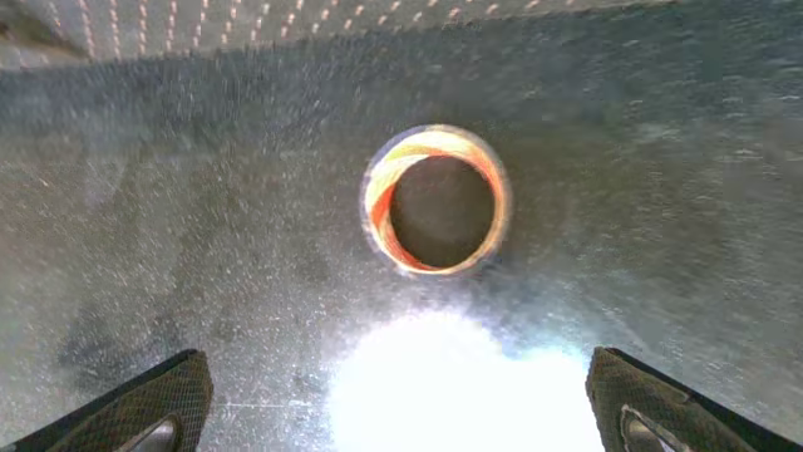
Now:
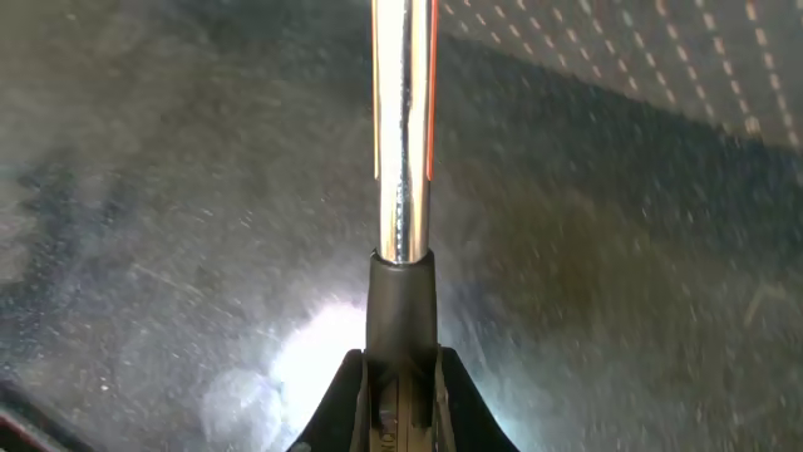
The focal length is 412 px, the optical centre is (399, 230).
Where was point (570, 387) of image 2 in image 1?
[752, 331]
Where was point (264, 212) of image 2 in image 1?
[334, 292]
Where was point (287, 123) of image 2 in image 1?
[314, 190]
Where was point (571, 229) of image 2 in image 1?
[669, 166]
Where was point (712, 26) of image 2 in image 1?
out of view
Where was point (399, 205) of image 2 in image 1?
moved
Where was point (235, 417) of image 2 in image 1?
out of view
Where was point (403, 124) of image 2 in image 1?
moved
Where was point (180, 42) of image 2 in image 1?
[163, 157]
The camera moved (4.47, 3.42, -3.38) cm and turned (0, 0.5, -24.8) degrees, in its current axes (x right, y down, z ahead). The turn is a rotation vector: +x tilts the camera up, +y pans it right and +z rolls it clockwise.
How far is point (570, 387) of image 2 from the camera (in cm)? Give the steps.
In image 1: (752, 331)
Lens distortion: small
Corrected for the turn = (752, 331) rotated by (0, -0.5, 24.8) degrees = (672, 467)
Disparity in x = 672 - 570 = 102 px
Pixels from centre = 672 - 399 = 273 px
Depth = (focal length * move right - pixels from centre * move ahead) / disparity = (412 * 4.47 - 273 * (-3.38)) / 102 = (1841.64 - (-922.74)) / 102 = 2764.38 / 102 = 27.1 cm
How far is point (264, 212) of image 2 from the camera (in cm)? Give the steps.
In image 1: (334, 292)
Lens distortion: small
Corrected for the turn = (334, 292) rotated by (0, -0.5, 24.8) degrees = (310, 258)
Disparity in x = 310 - 264 = 46 px
Pixels from centre = 310 - 399 = -89 px
Depth = (focal length * move right - pixels from centre * move ahead) / disparity = (412 * 4.47 - (-89) * (-3.38)) / 46 = (1841.64 - 300.82) / 46 = 1540.82 / 46 = 33.5 cm
